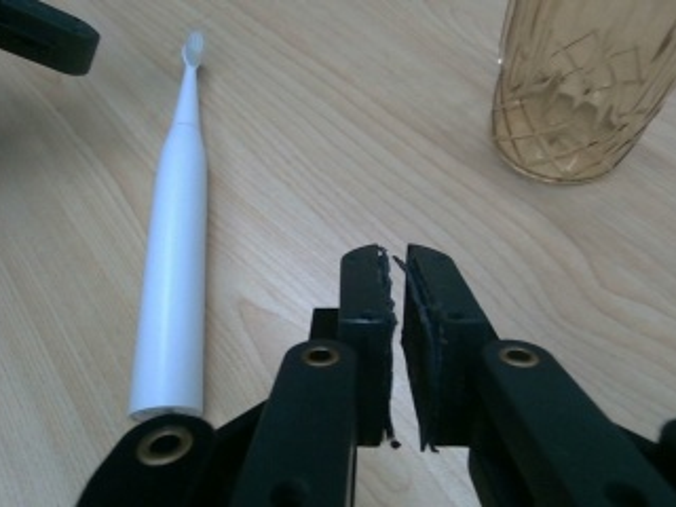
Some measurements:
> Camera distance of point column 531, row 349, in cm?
7.1 cm
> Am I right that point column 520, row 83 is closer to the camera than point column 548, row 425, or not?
No
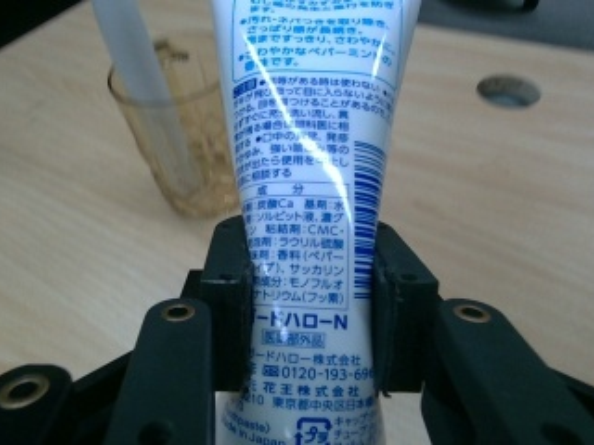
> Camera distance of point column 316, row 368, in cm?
8.2 cm
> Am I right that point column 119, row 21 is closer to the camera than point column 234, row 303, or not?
No
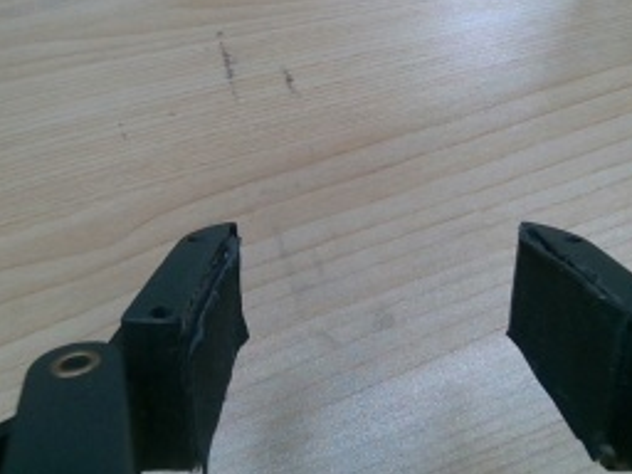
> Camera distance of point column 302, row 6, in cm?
22.3 cm
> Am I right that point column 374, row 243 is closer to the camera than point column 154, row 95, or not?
Yes
